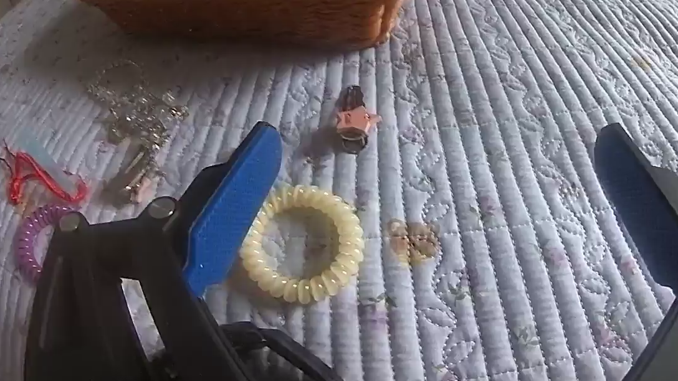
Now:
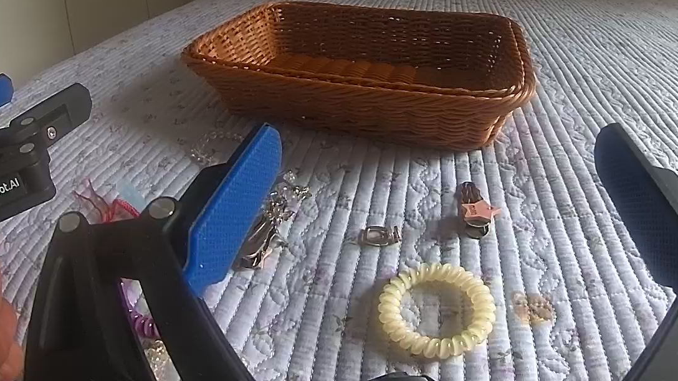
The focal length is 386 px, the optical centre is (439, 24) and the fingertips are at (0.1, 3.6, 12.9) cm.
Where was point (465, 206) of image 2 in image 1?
[341, 115]
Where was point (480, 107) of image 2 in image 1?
out of view
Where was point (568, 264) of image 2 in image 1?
[460, 186]
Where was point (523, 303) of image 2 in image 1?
[402, 234]
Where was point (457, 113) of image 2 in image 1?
[332, 6]
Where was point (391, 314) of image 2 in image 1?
[250, 249]
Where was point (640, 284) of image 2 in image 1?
[551, 213]
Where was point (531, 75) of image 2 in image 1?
out of view
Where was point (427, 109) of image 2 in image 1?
[300, 4]
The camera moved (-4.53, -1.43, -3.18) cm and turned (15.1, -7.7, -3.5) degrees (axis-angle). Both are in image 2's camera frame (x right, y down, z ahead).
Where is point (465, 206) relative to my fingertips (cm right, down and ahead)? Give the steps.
In image 1: (341, 115)
Lens distortion: too large to triangulate
Depth by eye ≈ 20.9 cm
Right of the camera ≈ 1.5 cm
Down from the camera ≈ 10.8 cm
Offset = (right, down, depth) - fingertips = (1.5, 10.8, 20.9) - (0.1, 3.6, 12.9) = (1.4, 7.2, 8.0) cm
Between the fingers? no
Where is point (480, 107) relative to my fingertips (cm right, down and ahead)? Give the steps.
In image 1: out of view, so can't triangulate
Depth by eye ≈ 23.5 cm
Right of the camera = (x - centre x) × depth / focal length = (480 - 439) × 23.5 / 386 = 2.5 cm
Down from the camera = (y - centre y) × depth / focal length = (107 - 24) × 23.5 / 386 = 5.1 cm
Offset = (right, down, depth) - fingertips = (2.5, 5.1, 23.5) - (0.1, 3.6, 12.9) = (2.4, 1.5, 10.6) cm
Between the fingers? no
